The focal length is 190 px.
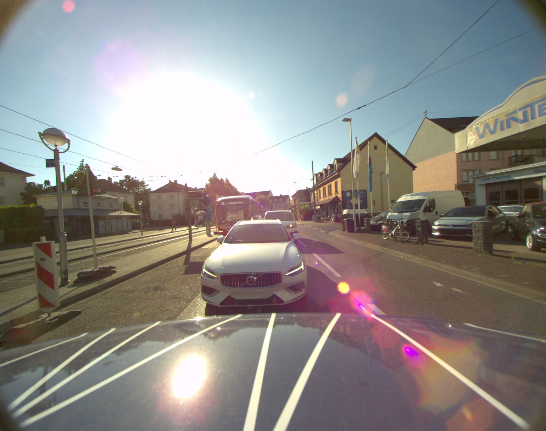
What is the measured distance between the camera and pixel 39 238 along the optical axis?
19.0 meters

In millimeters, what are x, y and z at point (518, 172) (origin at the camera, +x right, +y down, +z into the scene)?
(17798, -3291, 13964)

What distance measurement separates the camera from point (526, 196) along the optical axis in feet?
55.2

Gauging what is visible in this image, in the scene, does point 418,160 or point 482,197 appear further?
point 418,160

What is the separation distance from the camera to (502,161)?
95.5 feet

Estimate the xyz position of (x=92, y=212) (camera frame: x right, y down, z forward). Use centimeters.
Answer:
(-2431, -75, 2566)

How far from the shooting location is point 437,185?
32.7 metres

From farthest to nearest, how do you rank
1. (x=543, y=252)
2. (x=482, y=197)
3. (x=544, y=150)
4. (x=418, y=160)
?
(x=418, y=160)
(x=482, y=197)
(x=544, y=150)
(x=543, y=252)

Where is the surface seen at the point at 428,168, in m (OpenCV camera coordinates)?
(27.64, -8.68, 34.21)

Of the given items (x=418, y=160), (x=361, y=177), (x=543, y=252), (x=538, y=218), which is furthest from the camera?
(x=418, y=160)

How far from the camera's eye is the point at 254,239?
6278 millimetres

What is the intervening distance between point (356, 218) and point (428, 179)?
28.2 meters

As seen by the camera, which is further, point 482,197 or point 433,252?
point 482,197

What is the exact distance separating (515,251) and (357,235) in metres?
7.09

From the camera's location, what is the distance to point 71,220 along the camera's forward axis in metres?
23.7

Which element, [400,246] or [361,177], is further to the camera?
[361,177]

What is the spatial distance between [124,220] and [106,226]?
3.37 meters

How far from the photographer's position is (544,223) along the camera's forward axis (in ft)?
19.0

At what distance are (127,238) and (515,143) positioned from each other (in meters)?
28.5

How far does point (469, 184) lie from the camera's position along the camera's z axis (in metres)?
29.2

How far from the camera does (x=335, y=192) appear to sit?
103 feet

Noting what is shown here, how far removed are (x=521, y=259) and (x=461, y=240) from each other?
3.61m

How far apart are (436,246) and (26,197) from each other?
50386 millimetres
